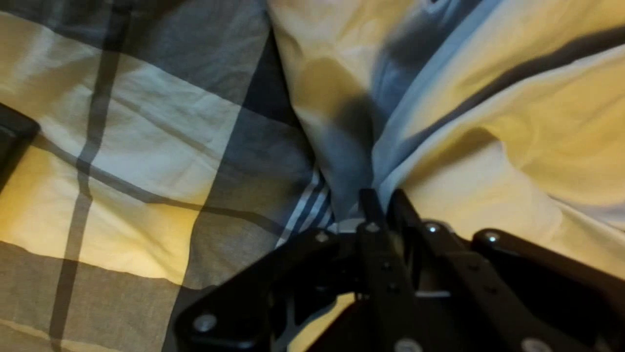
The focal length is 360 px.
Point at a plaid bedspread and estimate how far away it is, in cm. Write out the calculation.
Location: (166, 182)
Edge pixels: (12, 176), (321, 176)
Apparent size = 321 − 12 = 309 px
True size ≈ 19.4 cm
Depth = focal length × true size / apparent size = 360 × 19.4 / 309 = 22.6 cm
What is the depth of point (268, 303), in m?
0.093
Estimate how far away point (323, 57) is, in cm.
19.8
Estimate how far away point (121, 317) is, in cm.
28.3
